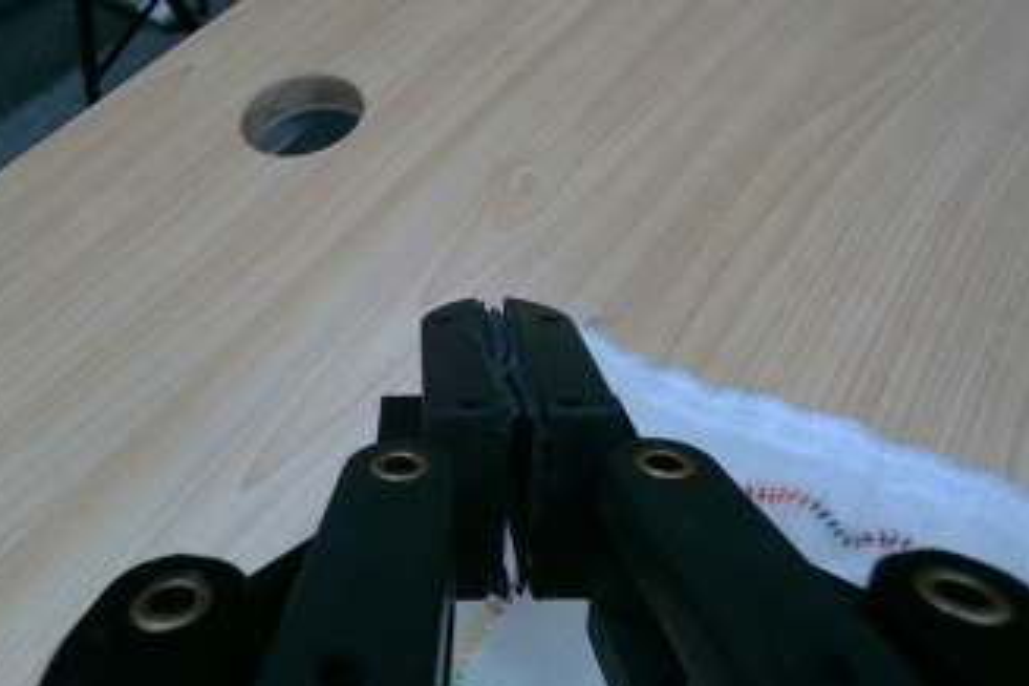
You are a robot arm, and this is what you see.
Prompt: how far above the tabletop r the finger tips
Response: 8 cm

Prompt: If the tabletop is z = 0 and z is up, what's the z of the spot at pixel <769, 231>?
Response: 0 cm

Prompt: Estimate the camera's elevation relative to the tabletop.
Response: 17 cm

